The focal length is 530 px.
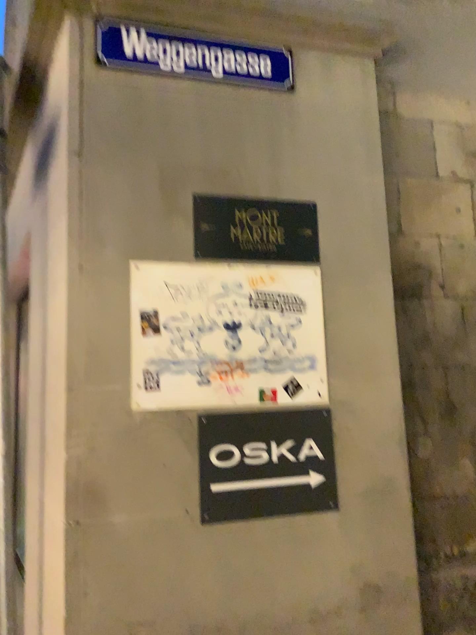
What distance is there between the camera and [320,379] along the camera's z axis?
2.17m

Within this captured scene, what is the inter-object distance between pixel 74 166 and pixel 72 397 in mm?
880

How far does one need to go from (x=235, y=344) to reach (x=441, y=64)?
1902 millimetres

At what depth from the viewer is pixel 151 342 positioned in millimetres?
2004

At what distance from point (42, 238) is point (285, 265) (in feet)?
3.75

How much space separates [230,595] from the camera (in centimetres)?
194

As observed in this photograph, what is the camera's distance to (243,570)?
6.46 ft

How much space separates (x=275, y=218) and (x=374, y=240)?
47 cm

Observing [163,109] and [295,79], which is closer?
[163,109]

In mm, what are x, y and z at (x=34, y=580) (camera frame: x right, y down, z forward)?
(-857, 1143, 2230)

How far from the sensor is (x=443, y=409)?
241cm

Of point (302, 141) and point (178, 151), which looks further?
point (302, 141)

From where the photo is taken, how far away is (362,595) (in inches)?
81.7

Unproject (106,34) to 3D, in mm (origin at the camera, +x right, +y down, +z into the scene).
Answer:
(-531, -1124, 2143)

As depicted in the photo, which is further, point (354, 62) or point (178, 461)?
point (354, 62)

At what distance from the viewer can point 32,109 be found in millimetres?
2736

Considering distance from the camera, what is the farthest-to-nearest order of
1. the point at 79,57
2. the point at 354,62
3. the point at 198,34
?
the point at 354,62, the point at 198,34, the point at 79,57

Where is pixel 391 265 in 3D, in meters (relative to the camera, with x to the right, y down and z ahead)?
(0.72, -0.21, 2.44)

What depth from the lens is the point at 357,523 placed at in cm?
212

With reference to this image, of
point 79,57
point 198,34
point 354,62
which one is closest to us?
point 79,57

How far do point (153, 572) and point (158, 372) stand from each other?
28.1 inches

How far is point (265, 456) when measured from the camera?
6.75 ft

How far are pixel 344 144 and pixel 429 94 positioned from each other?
675 mm
